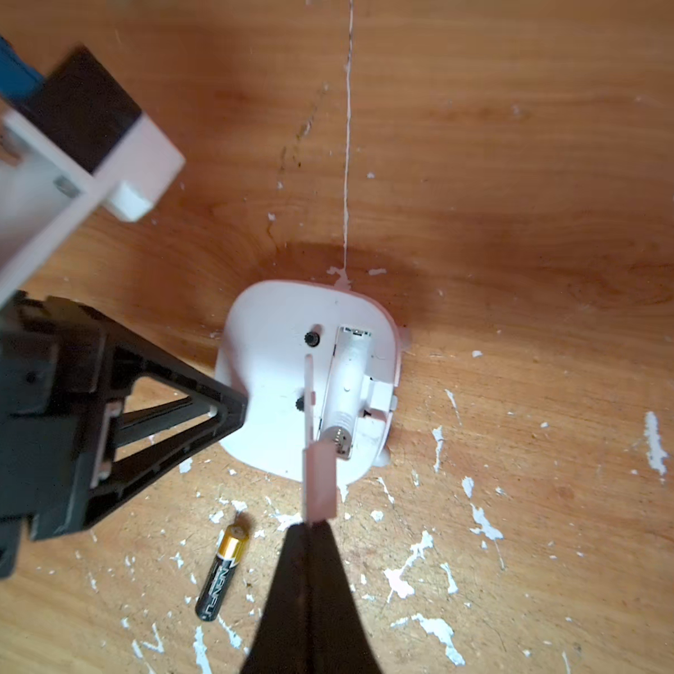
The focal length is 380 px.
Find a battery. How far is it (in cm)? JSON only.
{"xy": [222, 569], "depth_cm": 21.6}
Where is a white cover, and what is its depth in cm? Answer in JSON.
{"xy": [318, 484], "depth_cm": 9.1}
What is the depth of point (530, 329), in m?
0.204
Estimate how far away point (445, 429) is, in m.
0.209
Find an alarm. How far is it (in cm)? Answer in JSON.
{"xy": [279, 374], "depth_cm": 18.8}
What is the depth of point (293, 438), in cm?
18.4
